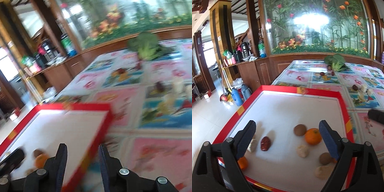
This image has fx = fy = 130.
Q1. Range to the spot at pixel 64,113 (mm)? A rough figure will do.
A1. about 326 mm

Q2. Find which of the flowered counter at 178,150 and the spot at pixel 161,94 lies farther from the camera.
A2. the spot at pixel 161,94

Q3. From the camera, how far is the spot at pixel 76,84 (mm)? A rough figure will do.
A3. about 486 mm

